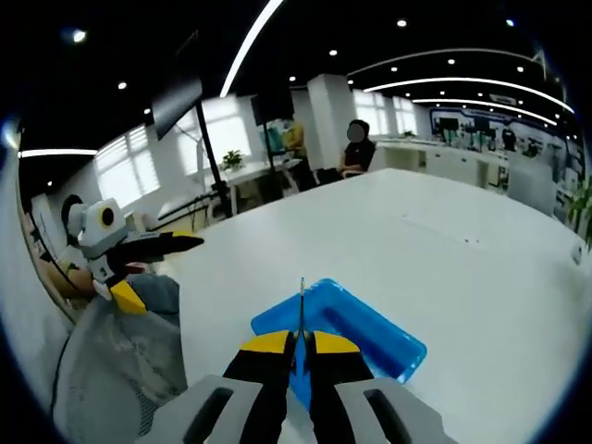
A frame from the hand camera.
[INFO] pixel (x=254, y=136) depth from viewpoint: 383.2 centimeters
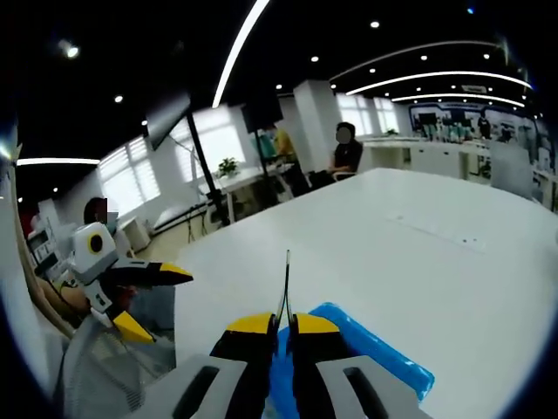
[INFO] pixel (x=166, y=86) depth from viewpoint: 52.4 centimeters
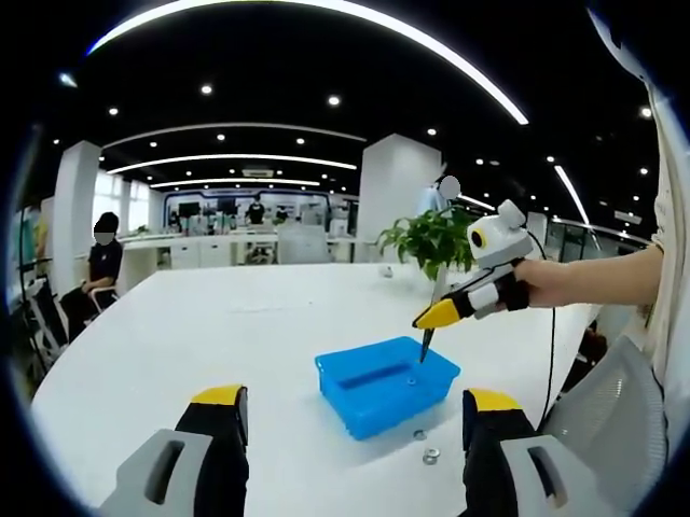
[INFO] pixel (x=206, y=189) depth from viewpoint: 430.8 centimeters
